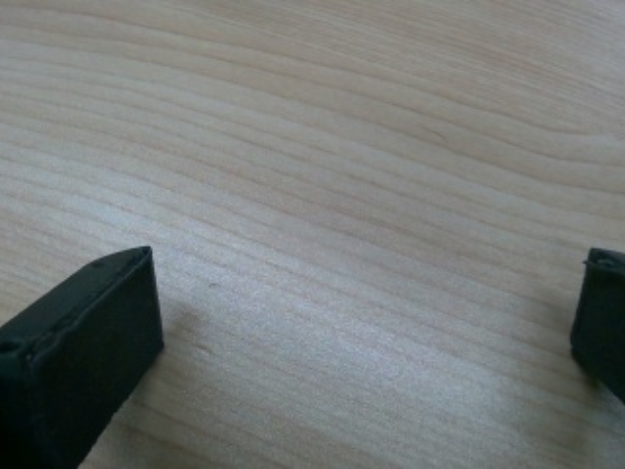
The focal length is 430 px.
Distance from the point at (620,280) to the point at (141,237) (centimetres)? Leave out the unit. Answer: 10.3
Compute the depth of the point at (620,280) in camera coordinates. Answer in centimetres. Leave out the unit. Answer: 6.8
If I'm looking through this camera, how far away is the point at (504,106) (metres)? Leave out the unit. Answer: 0.123
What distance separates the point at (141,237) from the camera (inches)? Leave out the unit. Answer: 4.3
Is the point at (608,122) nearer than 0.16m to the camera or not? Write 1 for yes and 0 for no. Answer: 1
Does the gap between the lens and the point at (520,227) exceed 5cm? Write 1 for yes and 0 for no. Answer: 1
